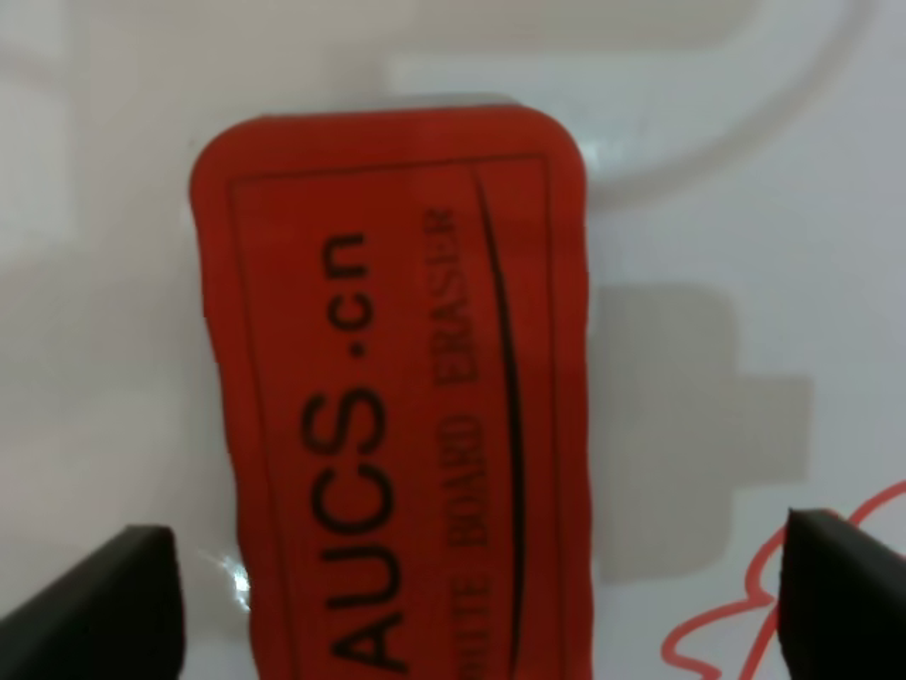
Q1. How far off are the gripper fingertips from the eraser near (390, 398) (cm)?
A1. 2.5 cm

